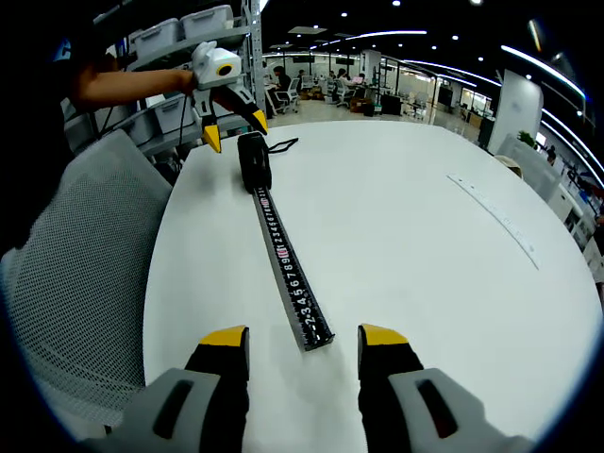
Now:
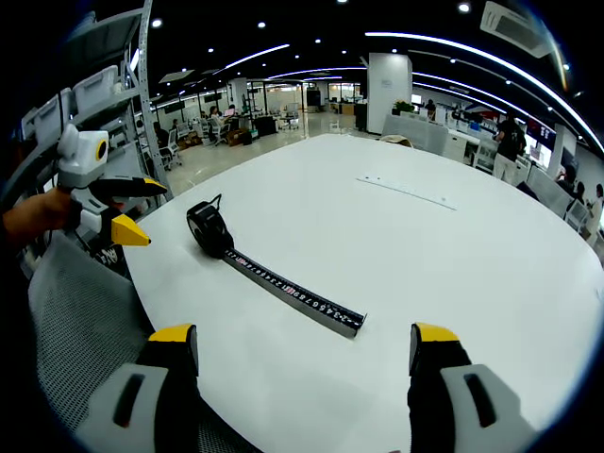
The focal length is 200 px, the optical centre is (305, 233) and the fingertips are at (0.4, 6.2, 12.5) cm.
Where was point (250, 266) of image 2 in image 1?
[268, 211]
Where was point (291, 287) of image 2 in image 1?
[287, 250]
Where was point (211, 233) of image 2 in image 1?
[248, 162]
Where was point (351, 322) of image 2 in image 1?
[314, 331]
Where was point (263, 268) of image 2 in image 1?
[278, 218]
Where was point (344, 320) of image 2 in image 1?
[308, 323]
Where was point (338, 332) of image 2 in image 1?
[294, 335]
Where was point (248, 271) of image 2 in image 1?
[262, 214]
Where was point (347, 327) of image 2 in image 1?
[304, 333]
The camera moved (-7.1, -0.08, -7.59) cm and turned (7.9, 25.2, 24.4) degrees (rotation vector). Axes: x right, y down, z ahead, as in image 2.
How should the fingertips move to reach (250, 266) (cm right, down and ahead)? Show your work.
Match in image 1: (268, 211)
Lens distortion: small
With the camera's turn undone = (268, 211) rotated by (-7.9, -25.2, -24.4) degrees = (163, 279)
Shift in x = 163 - 250 = -87 px
Pixels from centre = 163 - 305 = -142 px
Depth = (focal length * move right - pixels from centre * move ahead) / shift = (200 * (-7.1) - (-142) * (-7.59)) / (-87) = (-1420 - 1077.78) / (-87) = -2497.78 / (-87) = 28.7 cm
Right of the camera ~ -8.2 cm
Down from the camera ~ 4.9 cm
From the fingertips = (right, down, depth) - fingertips = (-8.2, 4.9, 28.7) - (0.4, 6.2, 12.5) = (-8.6, -1.3, 16.2) cm
Would the fingertips close on that exact spot? no
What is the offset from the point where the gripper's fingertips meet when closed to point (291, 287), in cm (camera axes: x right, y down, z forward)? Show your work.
Match in image 1: (287, 250)
Lens distortion: small
With the camera's turn undone = (287, 250) rotated by (-7.9, -25.2, -24.4) degrees = (207, 310)
Shift in x = 207 - 291 = -84 px
Pixels from centre = 207 - 305 = -98 px
Depth = (focal length * move right - pixels from centre * move ahead) / shift = (200 * (-7.1) - (-98) * (-7.59)) / (-84) = (-1420 - 743.82) / (-84) = -2163.82 / (-84) = 25.8 cm
Right of the camera ~ -1.9 cm
Down from the camera ~ 7.1 cm
From the fingertips = (right, down, depth) - fingertips = (-1.9, 7.1, 25.8) - (0.4, 6.2, 12.5) = (-2.3, 0.9, 13.3) cm
Would the fingertips close on that exact spot? no
